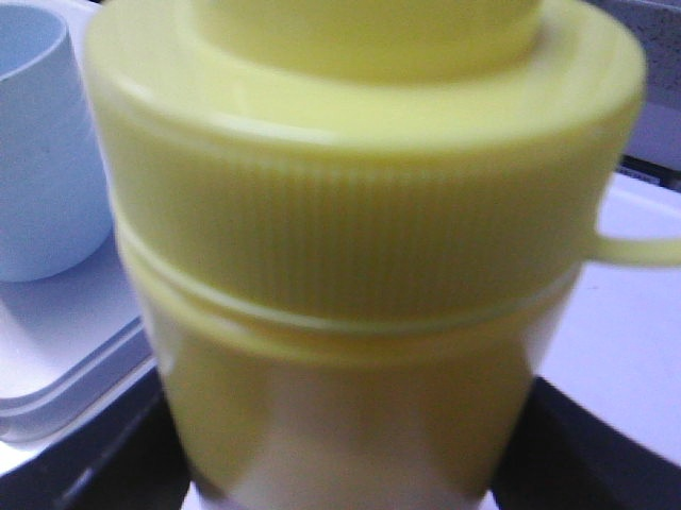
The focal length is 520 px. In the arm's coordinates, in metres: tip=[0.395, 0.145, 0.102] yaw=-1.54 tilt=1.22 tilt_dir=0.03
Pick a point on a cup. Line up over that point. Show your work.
Cup: pixel (55, 217)
Going straight down, the gripper lands at: (350, 386)
Error right in the image: about -0.105 m
Error up in the image: about 0.082 m
Image right, in the arm's axes = (cos(yaw), sin(yaw)) = (cos(-1.54), sin(-1.54)) = (0.031, -1.000)
Image up, in the arm's axes = (-sin(yaw), cos(yaw)) = (1.000, 0.031)
Move = error right * image right + error up * image up = -0.105 * (0.031, -1.000) + 0.082 * (1.000, 0.031) = (0.079, 0.108) m
Target = tip + move = (0.395, 0.145) + (0.079, 0.108) = (0.474, 0.253) m
Length of the move = sqrt(0.079^2 + 0.108^2) = 0.134 m
Lined up before the move (within 0.02 m)? 0.134 >= 0.02, so no
